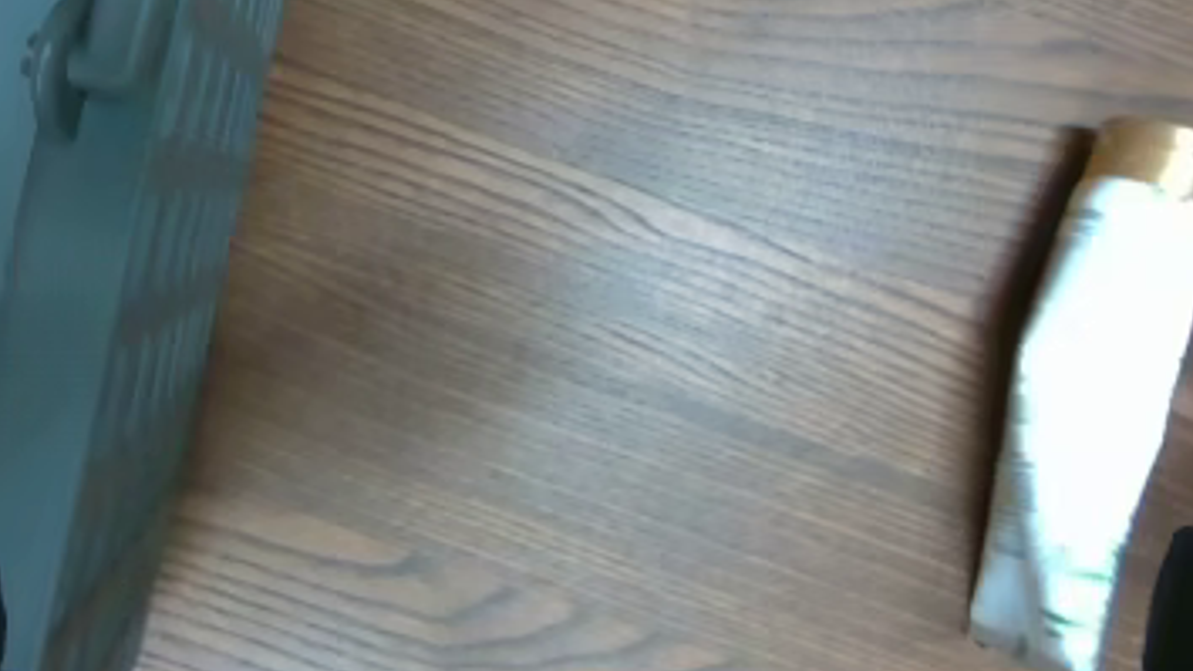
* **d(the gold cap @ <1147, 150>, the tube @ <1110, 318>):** 7.0 cm
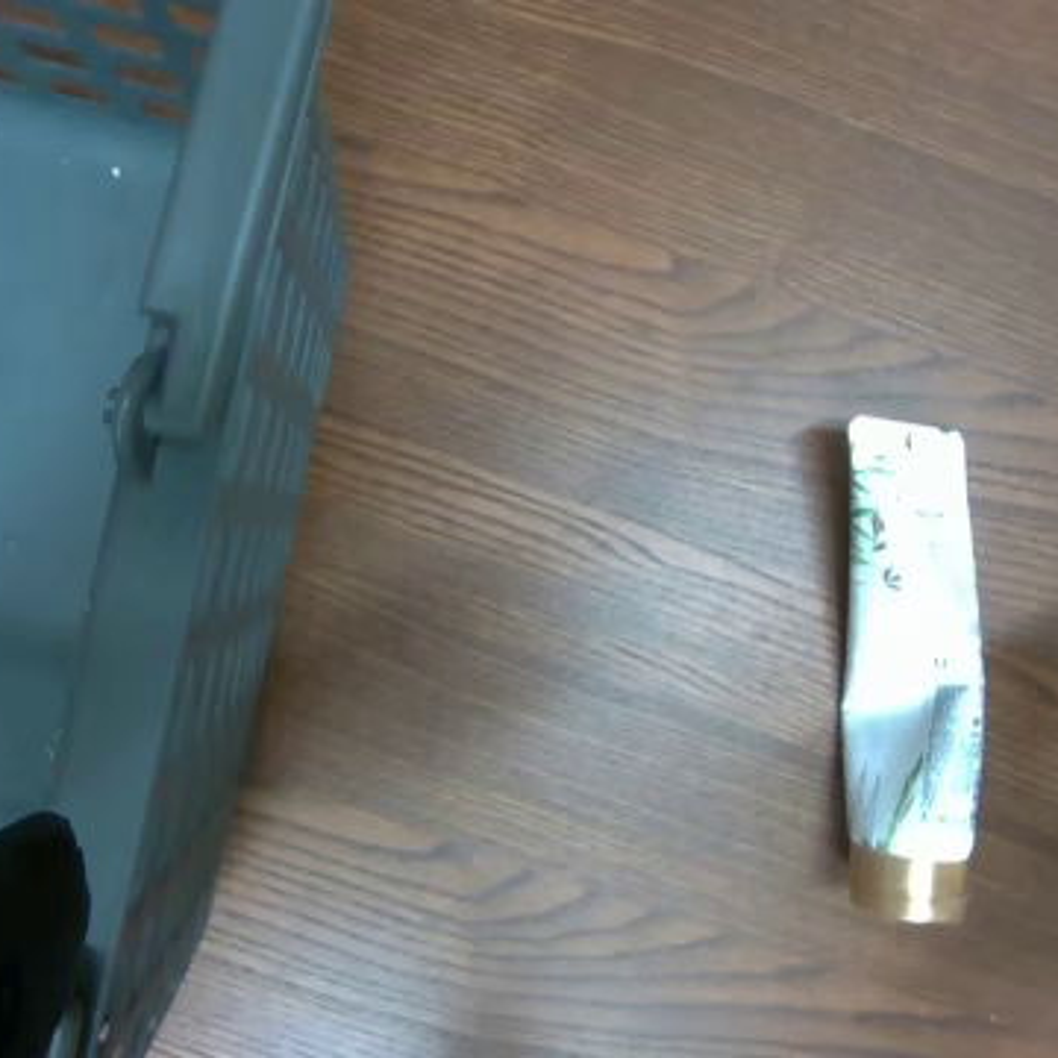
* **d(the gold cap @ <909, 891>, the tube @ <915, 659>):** 9.5 cm
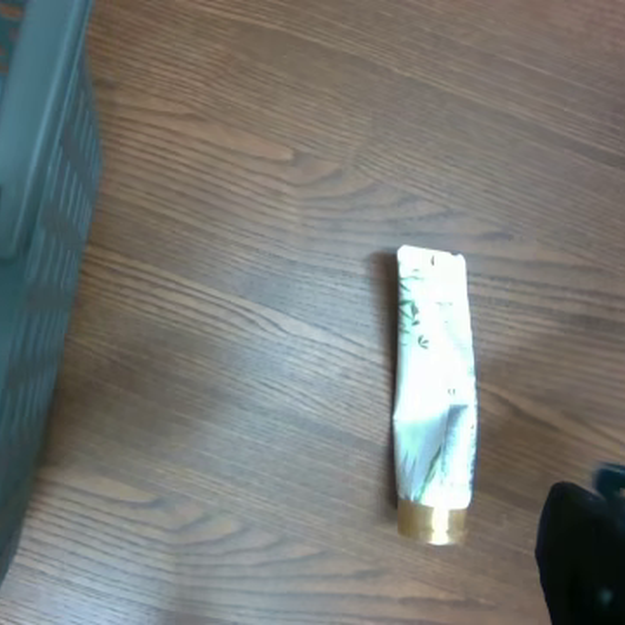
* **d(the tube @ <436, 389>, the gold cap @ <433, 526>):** 9.5 cm
